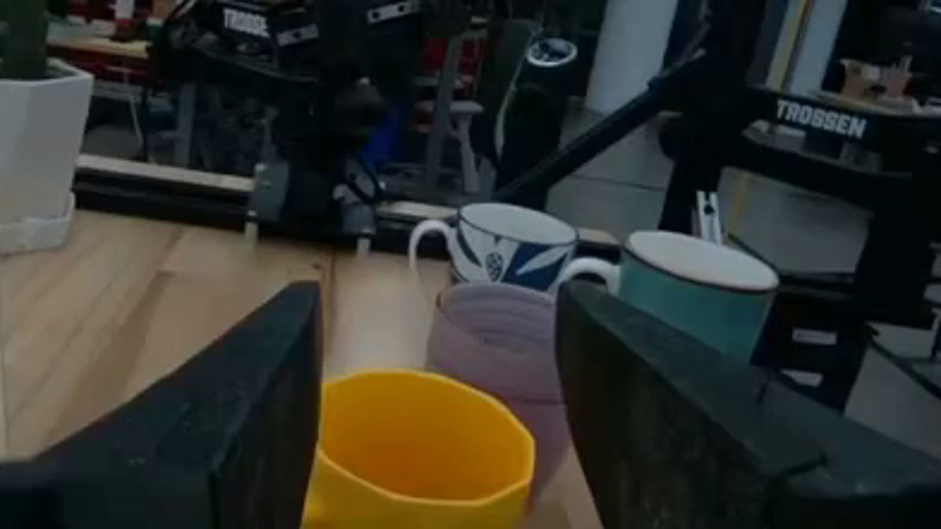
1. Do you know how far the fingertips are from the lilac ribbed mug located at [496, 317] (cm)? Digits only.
31.6
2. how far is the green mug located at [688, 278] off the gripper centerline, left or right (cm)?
right 16.9
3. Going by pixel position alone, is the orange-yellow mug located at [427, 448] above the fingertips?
no
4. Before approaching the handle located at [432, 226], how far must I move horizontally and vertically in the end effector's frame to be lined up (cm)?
right 2.4; down 15.7
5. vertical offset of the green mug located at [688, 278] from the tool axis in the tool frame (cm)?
down 14.9
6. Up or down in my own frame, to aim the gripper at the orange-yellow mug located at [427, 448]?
down
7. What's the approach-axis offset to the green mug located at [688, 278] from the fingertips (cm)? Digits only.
31.4
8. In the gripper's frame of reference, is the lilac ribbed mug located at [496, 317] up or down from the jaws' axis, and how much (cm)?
down 15.2
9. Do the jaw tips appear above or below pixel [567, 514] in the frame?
above
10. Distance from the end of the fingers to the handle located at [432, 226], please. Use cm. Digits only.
44.3
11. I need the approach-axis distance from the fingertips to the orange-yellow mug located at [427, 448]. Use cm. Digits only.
16.8
